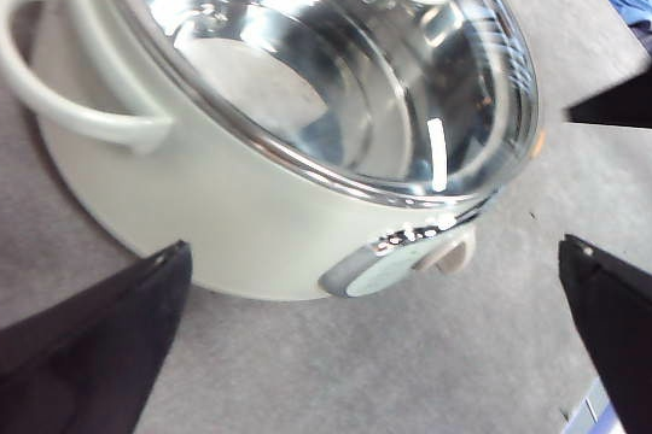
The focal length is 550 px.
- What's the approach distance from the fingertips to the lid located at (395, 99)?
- Around 262 mm to go.
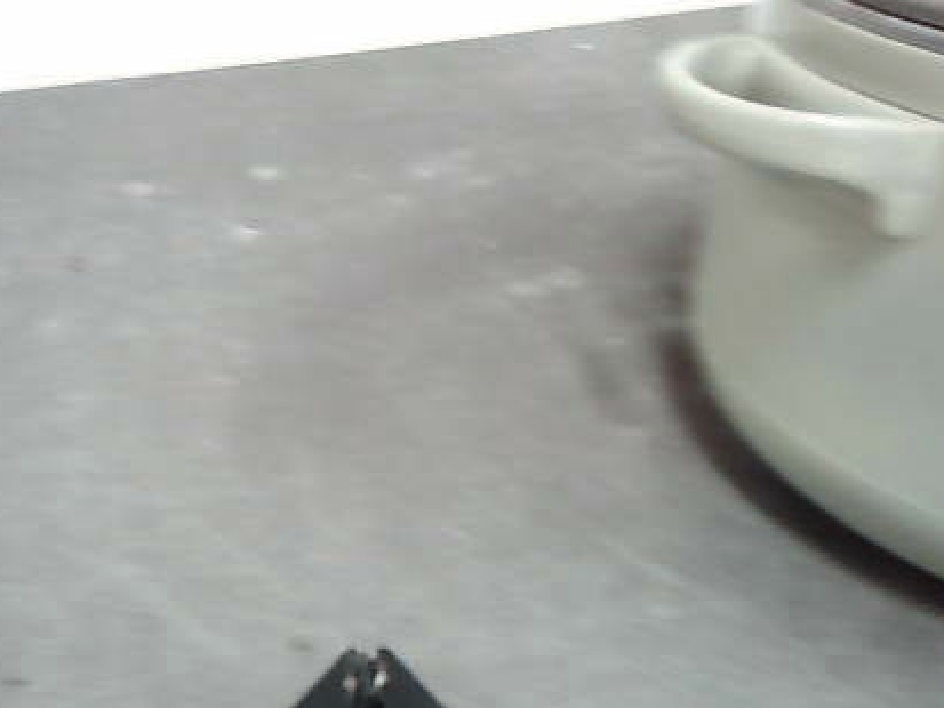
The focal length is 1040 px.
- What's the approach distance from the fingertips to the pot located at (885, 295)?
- Around 115 mm to go.
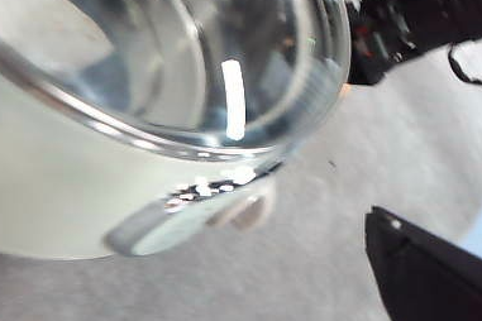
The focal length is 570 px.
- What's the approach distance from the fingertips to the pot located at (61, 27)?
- Around 256 mm to go.
